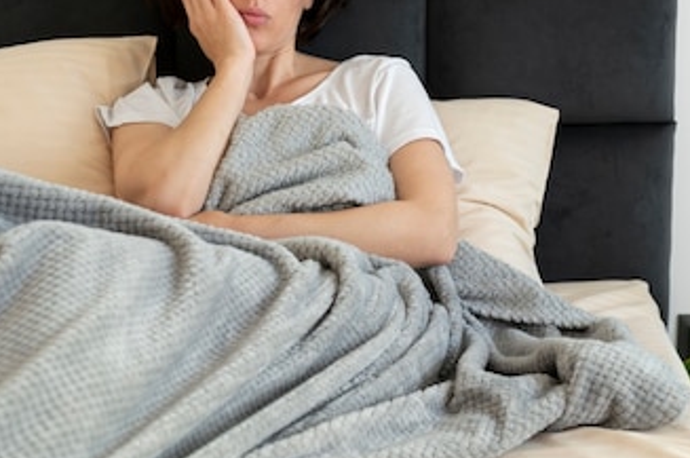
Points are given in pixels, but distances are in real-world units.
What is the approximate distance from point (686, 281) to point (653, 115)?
1.18 feet

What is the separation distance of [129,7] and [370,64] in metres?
0.41

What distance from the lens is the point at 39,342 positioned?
4.00 ft

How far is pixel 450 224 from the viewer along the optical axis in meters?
1.71

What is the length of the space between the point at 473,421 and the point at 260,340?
10.0 inches

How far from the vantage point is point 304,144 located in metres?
1.74

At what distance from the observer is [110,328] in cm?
124

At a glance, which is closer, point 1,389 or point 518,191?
point 1,389

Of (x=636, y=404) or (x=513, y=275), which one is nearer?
(x=636, y=404)

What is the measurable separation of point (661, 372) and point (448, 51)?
2.56 feet

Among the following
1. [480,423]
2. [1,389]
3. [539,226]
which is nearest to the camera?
[1,389]

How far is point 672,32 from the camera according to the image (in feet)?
6.75

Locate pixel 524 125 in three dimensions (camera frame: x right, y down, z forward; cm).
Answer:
(28, -16, 200)

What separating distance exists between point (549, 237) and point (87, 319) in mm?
1042

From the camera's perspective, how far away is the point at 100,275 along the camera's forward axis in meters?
1.30

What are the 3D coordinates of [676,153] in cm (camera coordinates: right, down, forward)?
(57, -13, 222)

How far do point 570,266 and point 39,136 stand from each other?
857 millimetres

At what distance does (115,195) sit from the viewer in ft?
6.08

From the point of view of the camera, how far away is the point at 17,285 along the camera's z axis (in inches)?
50.8

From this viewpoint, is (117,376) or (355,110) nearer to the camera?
(117,376)

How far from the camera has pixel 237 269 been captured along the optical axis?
4.58 ft

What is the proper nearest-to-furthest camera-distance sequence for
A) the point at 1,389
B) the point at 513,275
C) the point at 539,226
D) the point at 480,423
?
1. the point at 1,389
2. the point at 480,423
3. the point at 513,275
4. the point at 539,226

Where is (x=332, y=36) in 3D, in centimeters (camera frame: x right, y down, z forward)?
(-2, -31, 209)
